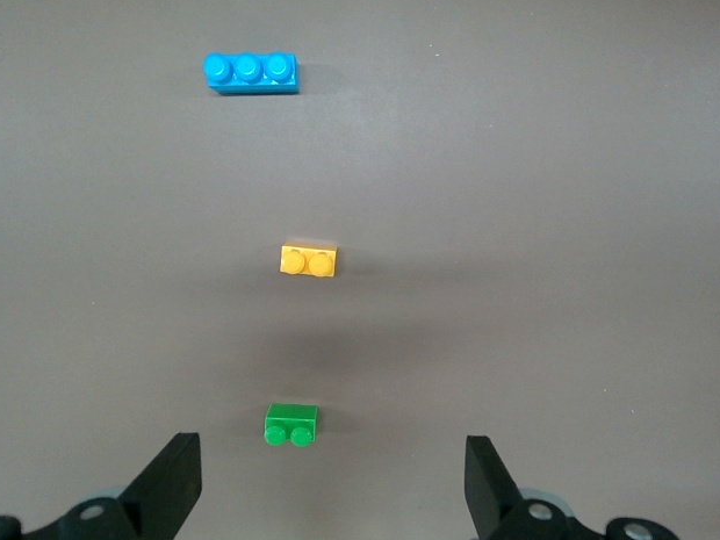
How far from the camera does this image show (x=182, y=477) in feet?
0.46

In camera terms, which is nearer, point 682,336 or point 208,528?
point 682,336

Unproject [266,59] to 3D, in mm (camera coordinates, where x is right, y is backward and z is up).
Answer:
(-98, -473, 220)

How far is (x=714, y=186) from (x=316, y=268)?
501 mm

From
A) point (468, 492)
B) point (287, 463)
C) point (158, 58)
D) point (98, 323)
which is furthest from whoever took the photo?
point (287, 463)

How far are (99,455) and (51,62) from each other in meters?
0.49

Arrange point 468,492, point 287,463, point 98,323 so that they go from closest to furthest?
point 468,492
point 98,323
point 287,463

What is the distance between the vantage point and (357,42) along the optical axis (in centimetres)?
51.0

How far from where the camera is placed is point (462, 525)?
25.13 inches

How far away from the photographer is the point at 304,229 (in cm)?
55.1

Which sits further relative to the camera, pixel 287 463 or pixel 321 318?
pixel 287 463

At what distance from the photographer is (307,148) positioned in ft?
1.75

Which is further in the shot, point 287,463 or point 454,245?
point 287,463

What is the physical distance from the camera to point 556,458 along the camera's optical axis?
0.62 m

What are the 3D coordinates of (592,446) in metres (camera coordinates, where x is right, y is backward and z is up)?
(0.325, -0.617, -0.246)

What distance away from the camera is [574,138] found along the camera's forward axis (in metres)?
0.54

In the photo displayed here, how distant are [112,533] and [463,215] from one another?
50.5cm

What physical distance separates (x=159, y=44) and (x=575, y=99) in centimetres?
48.2

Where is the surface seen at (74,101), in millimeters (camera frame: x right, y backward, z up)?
(-327, -516, 193)

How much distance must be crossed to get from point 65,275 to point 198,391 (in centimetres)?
21.8

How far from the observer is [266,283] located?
0.56 meters

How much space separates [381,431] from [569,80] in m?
0.50

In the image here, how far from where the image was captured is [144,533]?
0.09 meters
